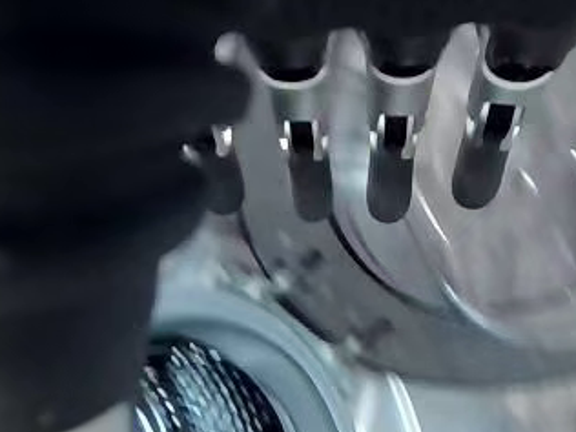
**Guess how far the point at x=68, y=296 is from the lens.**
67 mm.

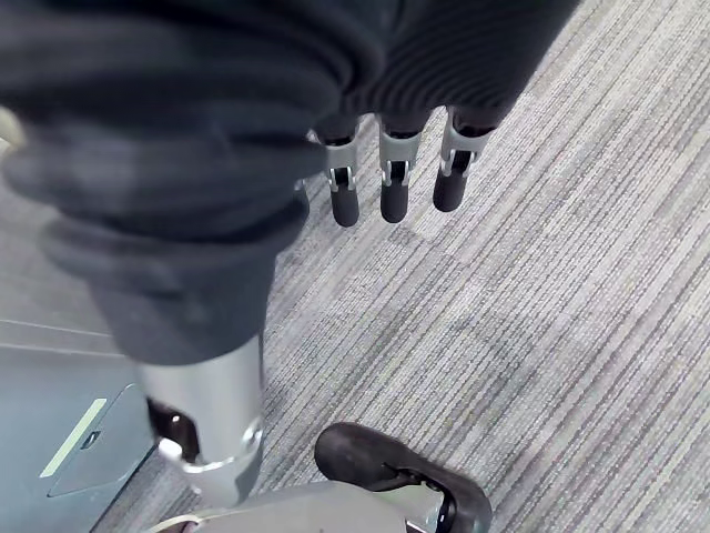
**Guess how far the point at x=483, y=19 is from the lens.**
63 mm.

